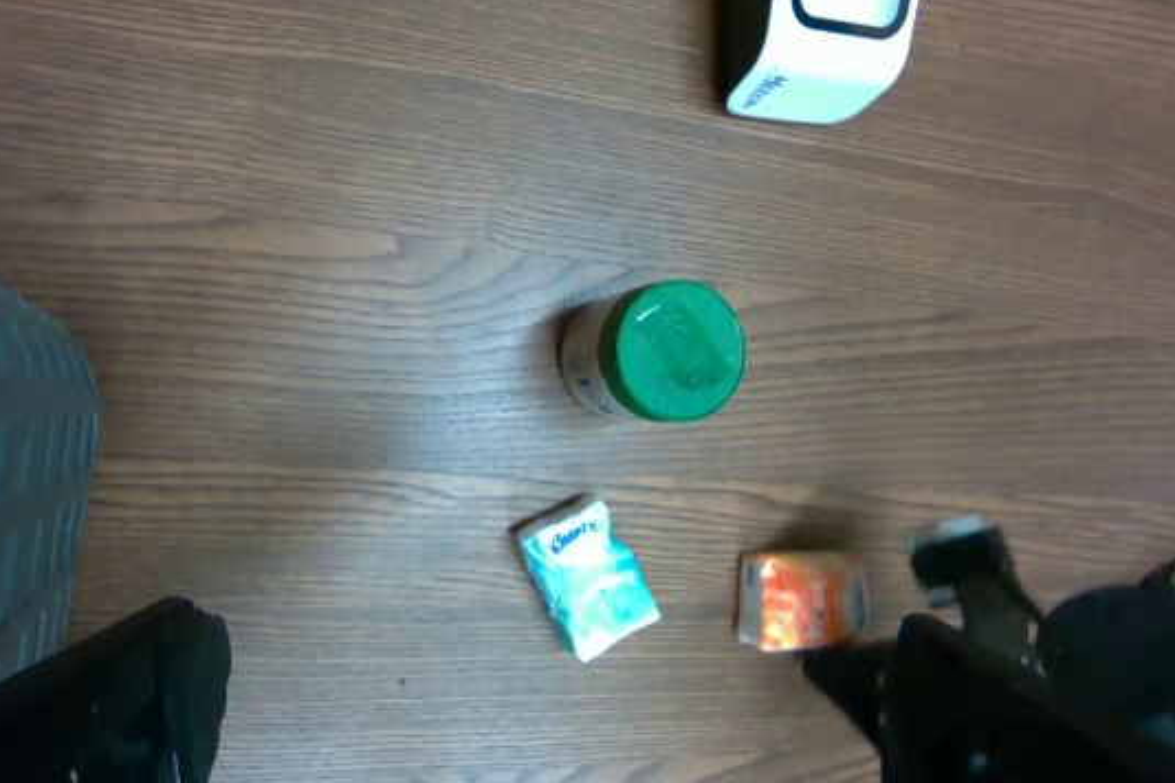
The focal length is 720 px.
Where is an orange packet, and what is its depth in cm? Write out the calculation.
Position in the image: (802, 603)
Edge pixels: (740, 601), (865, 601)
Span in pixels = 865 − 740 = 125 px
Real span ≈ 7.7 cm
Distance from the camera = focal length × real span / span in pixels = 720 × 7.7 / 125 = 44.4 cm
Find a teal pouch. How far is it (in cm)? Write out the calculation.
Position in the image: (581, 564)
Edge pixels: (555, 510), (619, 638)
Span in pixels = √((619 − 555)² + (638 − 510)²) = 143 px
Real span ≈ 7.6 cm
Distance from the camera = focal length × real span / span in pixels = 720 × 7.6 / 143 = 38.3 cm
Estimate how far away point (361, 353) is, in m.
0.370
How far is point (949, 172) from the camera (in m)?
0.475
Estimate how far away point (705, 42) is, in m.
0.425
